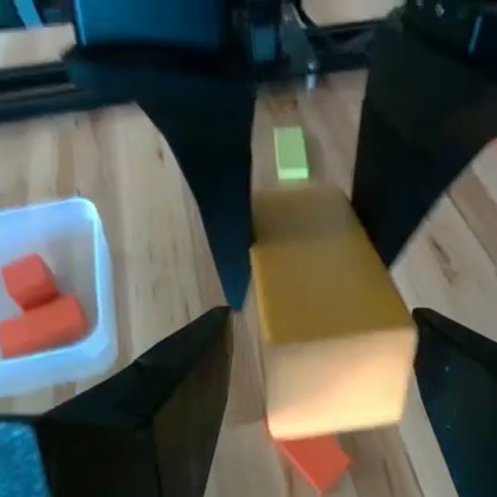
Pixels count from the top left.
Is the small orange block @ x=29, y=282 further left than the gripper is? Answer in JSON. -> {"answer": true}
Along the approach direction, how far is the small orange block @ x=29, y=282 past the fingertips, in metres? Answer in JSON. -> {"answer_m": 0.218}
